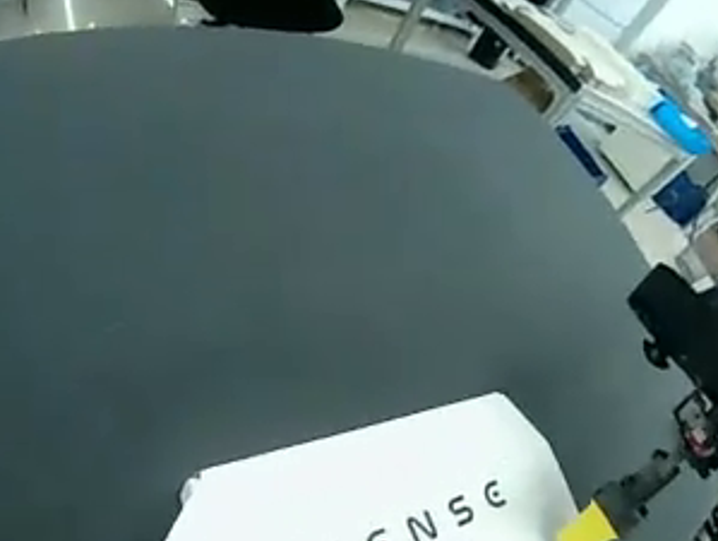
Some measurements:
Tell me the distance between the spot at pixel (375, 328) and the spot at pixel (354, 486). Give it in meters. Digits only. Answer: 0.132
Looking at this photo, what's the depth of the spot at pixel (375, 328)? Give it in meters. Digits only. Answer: 0.345
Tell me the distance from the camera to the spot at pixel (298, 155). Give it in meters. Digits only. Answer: 0.429
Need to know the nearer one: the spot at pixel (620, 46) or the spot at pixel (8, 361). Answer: spot at pixel (8, 361)
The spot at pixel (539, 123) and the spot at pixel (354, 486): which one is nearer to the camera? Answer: spot at pixel (354, 486)
